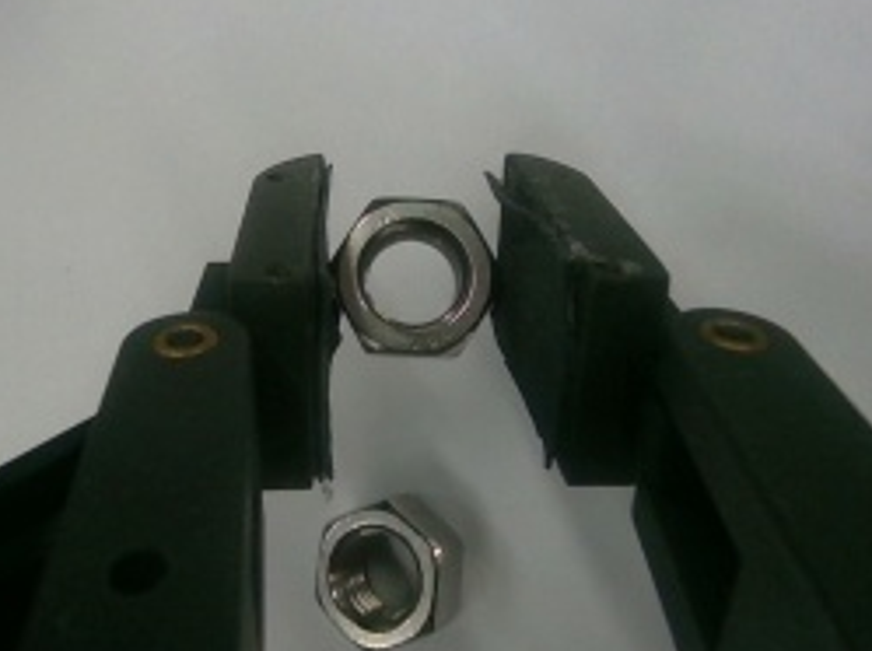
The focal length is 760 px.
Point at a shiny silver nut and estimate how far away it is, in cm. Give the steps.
Pixel: (390, 579)
Edges: (318, 599), (460, 548)
Span in the image = √((460 - 318)² + (599 - 548)²) = 151 px
Actual span ≈ 2.3 cm
Distance from the camera = focal length × actual span / span in the image = 760 × 2.3 / 151 = 11.6 cm
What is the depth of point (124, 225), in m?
0.167
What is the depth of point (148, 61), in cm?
17.6
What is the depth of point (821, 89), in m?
0.114
